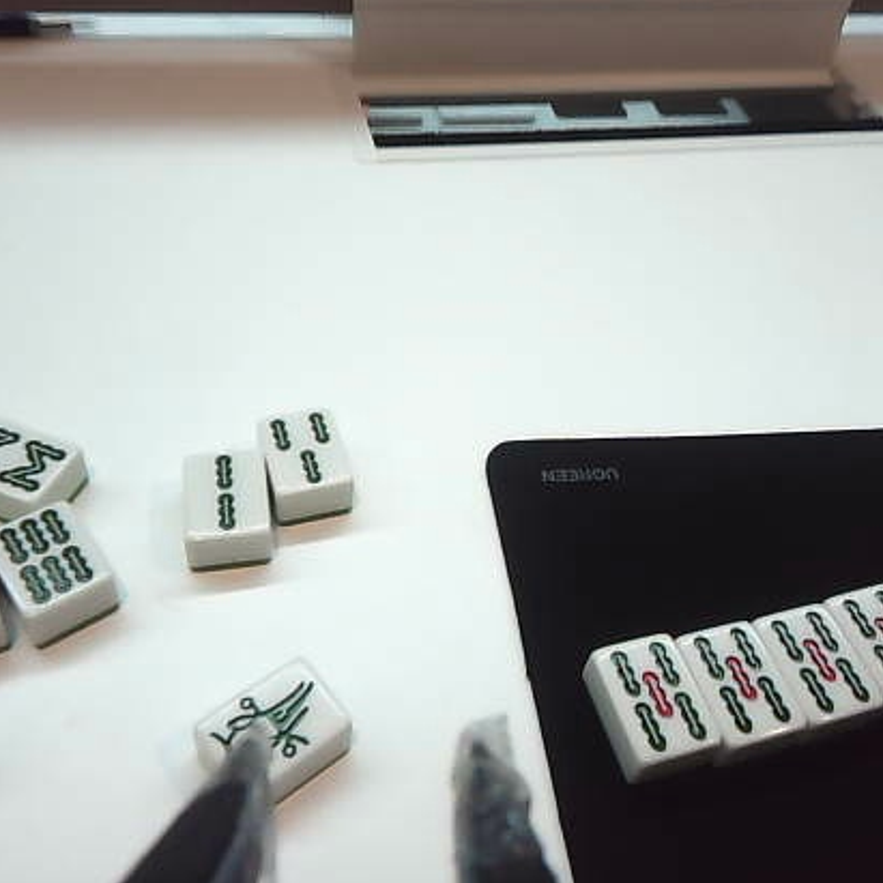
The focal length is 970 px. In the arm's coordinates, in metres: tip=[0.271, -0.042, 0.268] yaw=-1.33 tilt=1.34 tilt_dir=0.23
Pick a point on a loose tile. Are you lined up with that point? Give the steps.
Loose tile: at (278, 722)
Spot straight below the gripper: below the picture
Gap right in the picture: about -0.038 m
Gap up in the picture: about 0.123 m
Picture right, in the arm's axes = (cos(yaw), sin(yaw)) = (cos(-1.33), sin(-1.33)) = (0.238, -0.971)
Picture up, in the arm's axes = (-sin(yaw), cos(yaw)) = (0.971, 0.238)
Move = gap right * picture right + gap up * picture up = -0.038 * (0.238, -0.971) + 0.123 * (0.971, 0.238) = (0.110, 0.066) m
New position = tip + move = (0.271, -0.042) + (0.110, 0.066) = (0.381, 0.024) m
Length of the move = sqrt(0.110^2 + 0.066^2) = 0.128 m
Lined up (within 0.02 m)? 0.128 >= 0.02, so no
